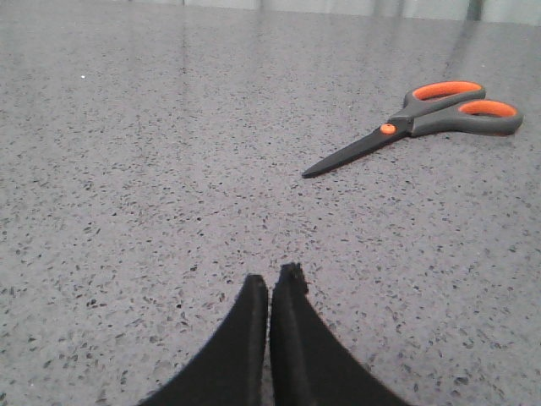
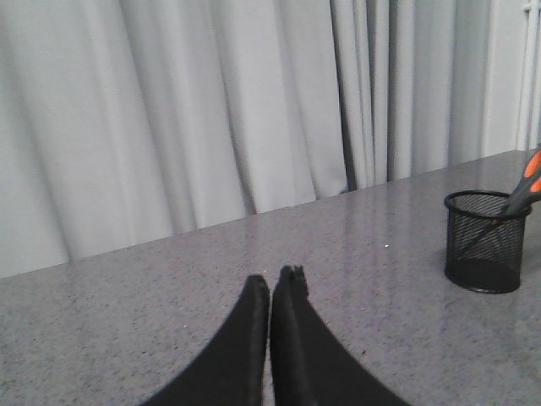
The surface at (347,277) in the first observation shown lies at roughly 18 cm from the camera.
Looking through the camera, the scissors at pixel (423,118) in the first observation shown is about 30 cm away.
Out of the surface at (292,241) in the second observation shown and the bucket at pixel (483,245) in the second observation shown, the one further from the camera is the surface at (292,241) in the second observation shown.
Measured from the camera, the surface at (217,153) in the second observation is 69 cm away.
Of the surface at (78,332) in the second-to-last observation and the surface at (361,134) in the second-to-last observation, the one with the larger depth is the surface at (361,134) in the second-to-last observation.
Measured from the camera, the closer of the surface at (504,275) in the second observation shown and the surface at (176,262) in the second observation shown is the surface at (504,275) in the second observation shown.
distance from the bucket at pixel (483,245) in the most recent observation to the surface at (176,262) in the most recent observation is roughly 40 cm
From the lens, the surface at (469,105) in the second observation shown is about 99 cm away.
